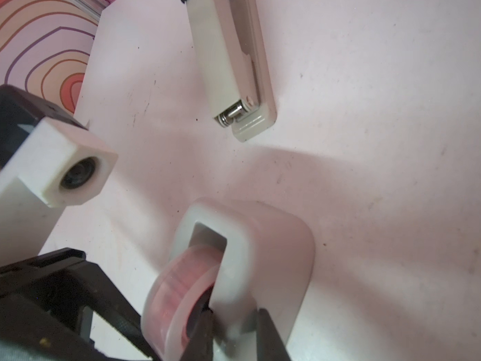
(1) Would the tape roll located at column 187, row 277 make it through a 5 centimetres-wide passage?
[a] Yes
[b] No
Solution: a
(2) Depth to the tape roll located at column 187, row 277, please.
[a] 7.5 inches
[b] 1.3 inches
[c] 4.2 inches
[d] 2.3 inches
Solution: c
